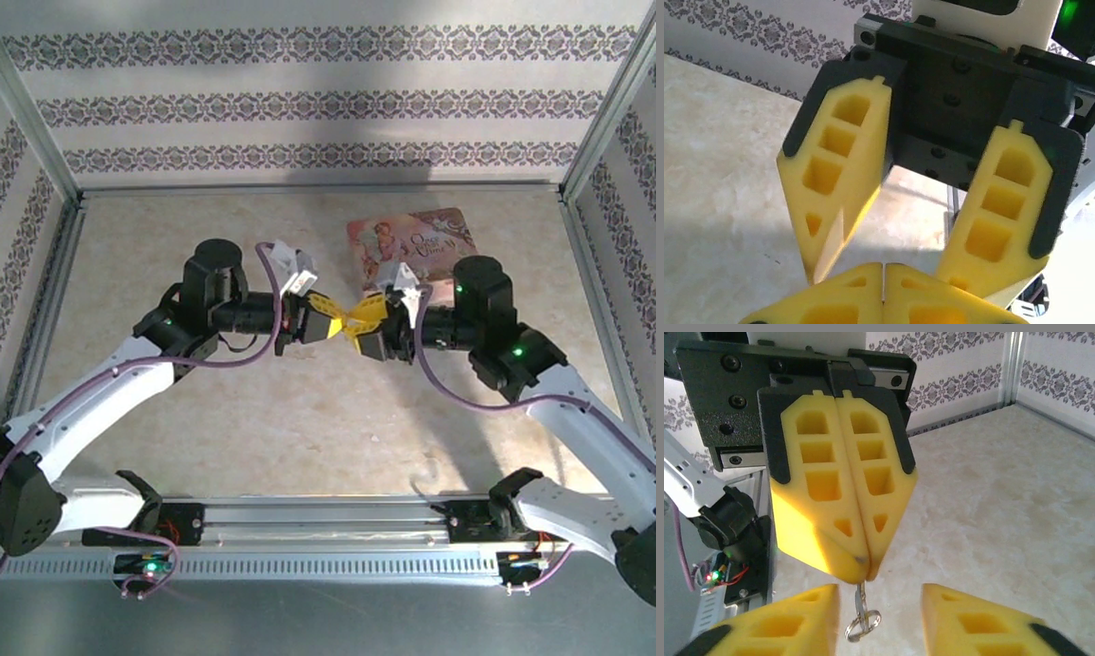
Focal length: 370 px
**Give me the range from the camera to the point at (1049, 236). I need it in millimetres. No need to be exact.**
101 millimeters.

**From where this photo was taken, how far away is the point at (987, 88)? I need it in millimetres. No need to be exact.**
130 millimeters.

**Give the depth of the point at (726, 243) relative to the camera. I need it in millimetres. No need to be exact.**
423 millimeters.

**Give me the range from the camera to the point at (867, 85). I need it in millimetres. No need to be exact.**
123 millimeters.

